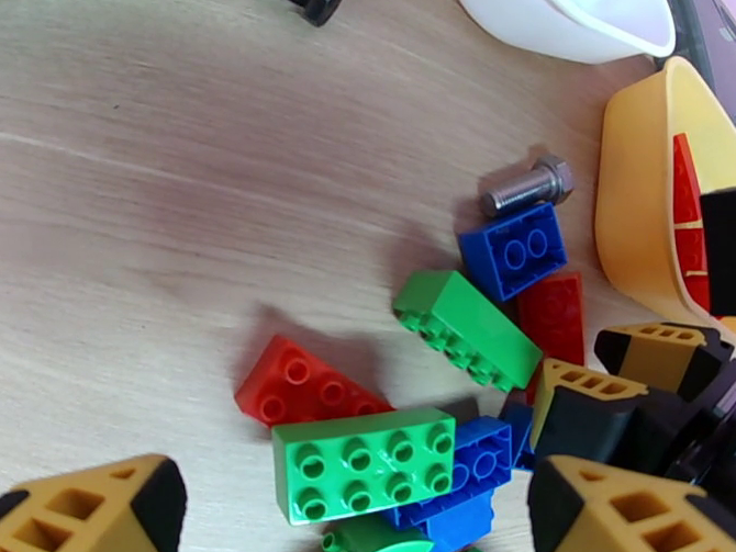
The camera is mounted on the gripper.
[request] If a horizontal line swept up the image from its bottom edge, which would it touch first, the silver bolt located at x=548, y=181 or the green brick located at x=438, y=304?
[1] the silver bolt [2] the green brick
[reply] 2
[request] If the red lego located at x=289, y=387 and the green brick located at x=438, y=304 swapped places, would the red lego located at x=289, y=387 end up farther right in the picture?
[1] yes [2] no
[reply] 1
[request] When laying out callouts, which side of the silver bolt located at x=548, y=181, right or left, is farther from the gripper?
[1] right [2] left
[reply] 1
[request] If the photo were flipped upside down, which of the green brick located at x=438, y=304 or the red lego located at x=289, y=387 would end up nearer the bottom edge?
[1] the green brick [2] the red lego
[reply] 1
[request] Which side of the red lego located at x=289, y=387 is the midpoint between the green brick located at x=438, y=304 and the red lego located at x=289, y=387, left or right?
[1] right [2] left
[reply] 1
